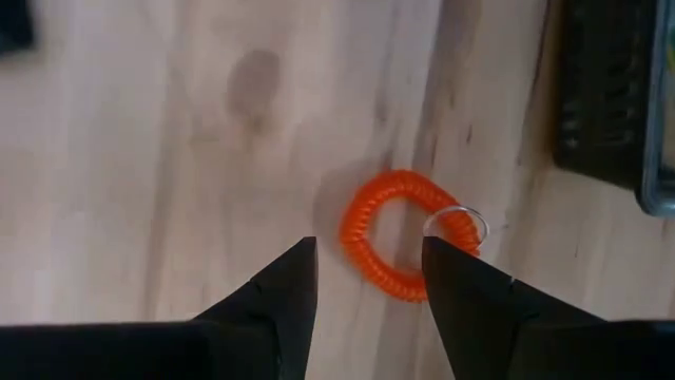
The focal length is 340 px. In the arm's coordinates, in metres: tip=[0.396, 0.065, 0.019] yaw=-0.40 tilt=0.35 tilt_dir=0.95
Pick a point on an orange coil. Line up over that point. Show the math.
Orange coil: pixel (394, 184)
Going straight down, the gripper lands at: (367, 236)
Gap right in the picture ≈ 0.011 m
Gap up in the picture ≈ 0.020 m
Picture right, in the arm's axes = (cos(yaw), sin(yaw)) = (cos(-0.40), sin(-0.40)) = (0.921, -0.389)
Picture up, in the arm's axes = (-sin(yaw), cos(yaw)) = (0.389, 0.921)
Move = gap right × picture right + gap up × picture up = 0.011 × (0.921, -0.389) + 0.020 × (0.389, 0.921) = (0.018, 0.014) m
New position = tip + move = (0.396, 0.065) + (0.018, 0.014) = (0.414, 0.079) m
Length of the move = √(0.018² + 0.014²) = 0.023 m
Already lined up (within 0.02 m)? 0.023 ≥ 0.02, so no
